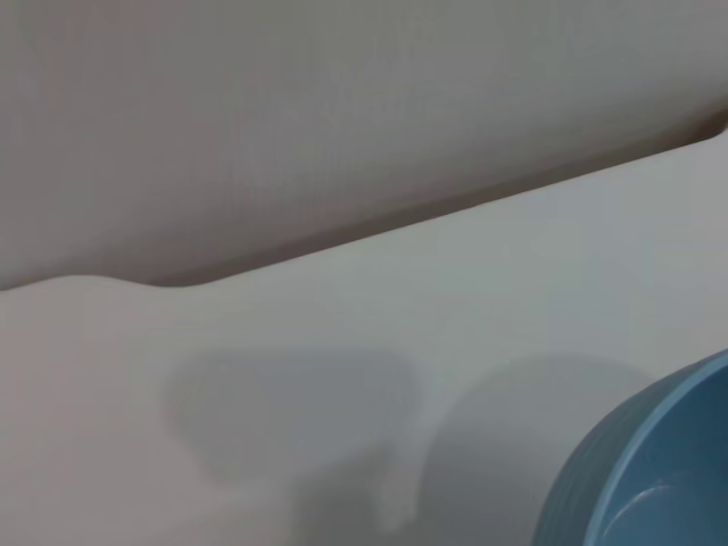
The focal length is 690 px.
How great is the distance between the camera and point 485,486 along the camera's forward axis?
27.1cm

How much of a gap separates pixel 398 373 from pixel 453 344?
29 mm

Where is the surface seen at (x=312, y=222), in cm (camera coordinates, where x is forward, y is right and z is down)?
(36.3, -2.3, -2.8)

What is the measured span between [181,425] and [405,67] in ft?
0.577

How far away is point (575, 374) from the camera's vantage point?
0.987 feet

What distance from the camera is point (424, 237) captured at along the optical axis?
1.098 ft

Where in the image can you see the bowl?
[648, 479]

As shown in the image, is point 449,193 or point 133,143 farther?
point 449,193

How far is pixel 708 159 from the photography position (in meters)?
0.379

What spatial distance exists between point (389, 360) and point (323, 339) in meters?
0.030

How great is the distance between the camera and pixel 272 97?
28.6cm

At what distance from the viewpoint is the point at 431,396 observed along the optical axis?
0.949 ft

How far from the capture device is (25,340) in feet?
0.950

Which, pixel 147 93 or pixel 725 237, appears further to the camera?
pixel 725 237

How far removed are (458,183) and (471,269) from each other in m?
0.076

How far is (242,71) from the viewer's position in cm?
27.0

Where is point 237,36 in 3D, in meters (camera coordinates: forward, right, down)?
(0.256, -0.044, -0.088)
